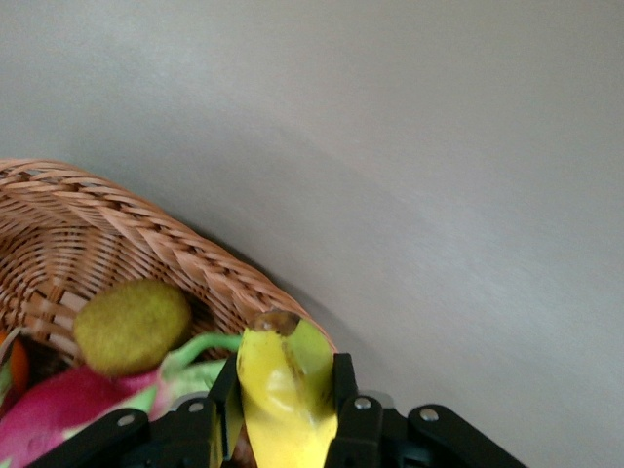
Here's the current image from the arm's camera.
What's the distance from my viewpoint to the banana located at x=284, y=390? 13.2 centimeters or so.
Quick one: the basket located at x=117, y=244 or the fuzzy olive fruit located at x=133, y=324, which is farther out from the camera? The basket is deeper.
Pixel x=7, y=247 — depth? It's about 26.7 centimeters away.
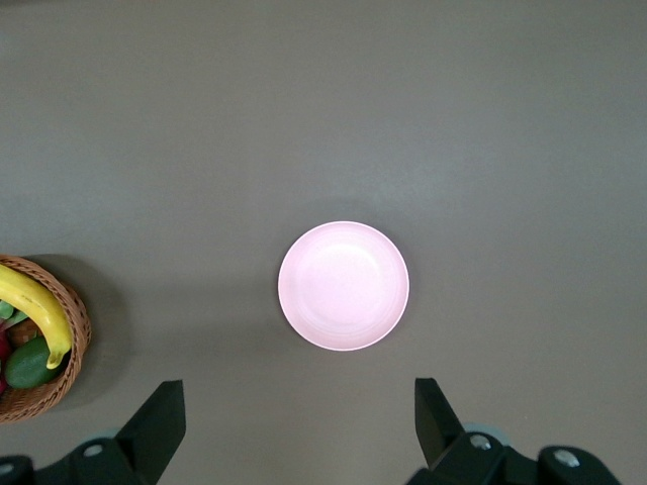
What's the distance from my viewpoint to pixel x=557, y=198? 60.3 centimeters or so.
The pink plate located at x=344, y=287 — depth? It's about 60.2 centimeters away.
